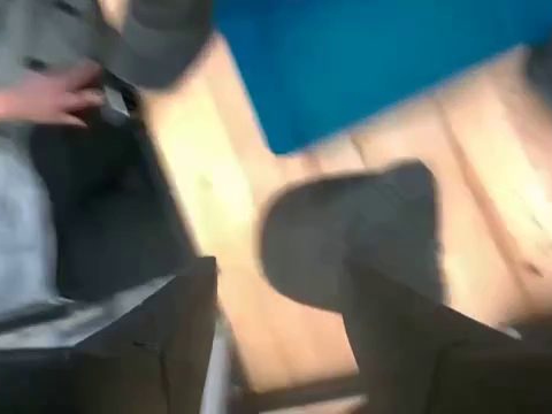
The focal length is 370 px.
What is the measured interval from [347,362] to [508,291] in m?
0.17

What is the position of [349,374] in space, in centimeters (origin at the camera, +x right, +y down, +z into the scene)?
(7.8, 18.1, 40.6)

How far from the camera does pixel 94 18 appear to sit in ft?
1.83

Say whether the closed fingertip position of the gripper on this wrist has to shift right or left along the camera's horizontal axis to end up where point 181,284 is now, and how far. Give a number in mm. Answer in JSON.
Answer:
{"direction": "left", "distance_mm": 24}

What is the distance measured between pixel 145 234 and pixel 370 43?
1.883ft

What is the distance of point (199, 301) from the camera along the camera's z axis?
77mm

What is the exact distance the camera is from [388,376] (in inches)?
3.12

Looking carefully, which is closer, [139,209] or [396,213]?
[396,213]

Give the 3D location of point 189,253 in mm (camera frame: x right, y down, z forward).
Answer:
(-112, 60, 470)

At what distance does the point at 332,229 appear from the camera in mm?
397

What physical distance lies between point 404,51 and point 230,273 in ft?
1.00

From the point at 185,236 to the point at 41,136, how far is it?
1.863ft

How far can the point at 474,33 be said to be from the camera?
34.5 cm

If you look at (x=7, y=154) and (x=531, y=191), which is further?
(x=7, y=154)

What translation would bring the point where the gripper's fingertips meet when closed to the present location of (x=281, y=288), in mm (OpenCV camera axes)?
(3, 74, 318)

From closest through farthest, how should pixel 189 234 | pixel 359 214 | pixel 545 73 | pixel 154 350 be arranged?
pixel 154 350 → pixel 545 73 → pixel 359 214 → pixel 189 234

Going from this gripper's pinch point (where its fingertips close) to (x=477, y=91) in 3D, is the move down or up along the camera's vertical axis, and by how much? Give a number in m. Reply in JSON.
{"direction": "up", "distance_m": 0.122}

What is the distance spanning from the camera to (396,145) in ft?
1.22

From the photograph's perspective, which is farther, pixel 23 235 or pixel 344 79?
pixel 23 235

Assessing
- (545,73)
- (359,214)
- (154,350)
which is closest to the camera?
(154,350)

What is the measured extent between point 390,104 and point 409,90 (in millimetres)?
21

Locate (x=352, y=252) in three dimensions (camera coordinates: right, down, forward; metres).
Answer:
(0.078, 0.047, 0.390)

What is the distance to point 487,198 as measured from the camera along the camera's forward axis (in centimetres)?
34.5

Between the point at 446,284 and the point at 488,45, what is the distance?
0.22 m

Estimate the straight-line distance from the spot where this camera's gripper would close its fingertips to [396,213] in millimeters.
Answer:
287

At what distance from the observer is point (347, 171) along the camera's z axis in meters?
0.39

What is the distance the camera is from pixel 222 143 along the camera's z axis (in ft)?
1.47
